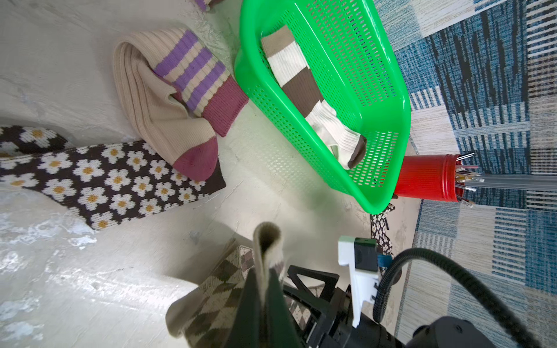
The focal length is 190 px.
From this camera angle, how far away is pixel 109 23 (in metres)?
0.20

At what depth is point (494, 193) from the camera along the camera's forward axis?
0.65 metres

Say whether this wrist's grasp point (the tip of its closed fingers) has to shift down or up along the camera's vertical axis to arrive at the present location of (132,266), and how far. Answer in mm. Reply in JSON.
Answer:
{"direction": "down", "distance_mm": 48}

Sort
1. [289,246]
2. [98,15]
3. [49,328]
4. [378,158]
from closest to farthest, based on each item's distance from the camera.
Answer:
1. [49,328]
2. [98,15]
3. [289,246]
4. [378,158]

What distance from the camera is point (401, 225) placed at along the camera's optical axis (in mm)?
627

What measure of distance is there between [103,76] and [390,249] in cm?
69.2

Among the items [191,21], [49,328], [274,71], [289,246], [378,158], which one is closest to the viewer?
[49,328]

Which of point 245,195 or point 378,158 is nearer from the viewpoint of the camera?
point 245,195

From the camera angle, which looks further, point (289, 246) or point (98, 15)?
point (289, 246)

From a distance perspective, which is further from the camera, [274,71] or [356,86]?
[356,86]

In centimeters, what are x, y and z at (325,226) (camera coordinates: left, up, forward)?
(-11.4, -10.9, 39.6)

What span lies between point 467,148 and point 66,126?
0.93 metres

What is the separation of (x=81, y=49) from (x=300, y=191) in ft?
1.07

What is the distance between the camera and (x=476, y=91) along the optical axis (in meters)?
0.48

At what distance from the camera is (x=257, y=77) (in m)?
0.20

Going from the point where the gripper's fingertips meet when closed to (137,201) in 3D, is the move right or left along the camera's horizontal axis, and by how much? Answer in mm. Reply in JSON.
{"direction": "left", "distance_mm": 137}

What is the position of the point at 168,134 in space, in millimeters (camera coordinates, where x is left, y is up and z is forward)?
(108, 34, 208)

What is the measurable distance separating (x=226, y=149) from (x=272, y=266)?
0.20m

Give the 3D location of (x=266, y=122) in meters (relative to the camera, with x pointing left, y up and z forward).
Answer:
(0.005, 0.070, 0.311)

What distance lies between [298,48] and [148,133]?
0.868 feet

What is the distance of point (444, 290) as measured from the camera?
0.62 metres

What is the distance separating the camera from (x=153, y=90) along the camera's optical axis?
0.20 meters

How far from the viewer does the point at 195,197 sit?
0.781 feet

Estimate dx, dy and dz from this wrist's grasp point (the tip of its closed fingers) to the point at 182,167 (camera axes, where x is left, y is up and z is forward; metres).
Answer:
(0.098, 0.052, 0.125)

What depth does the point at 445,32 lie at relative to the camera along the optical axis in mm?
421

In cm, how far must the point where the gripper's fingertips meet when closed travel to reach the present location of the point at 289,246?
25.7

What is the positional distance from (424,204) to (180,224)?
904mm
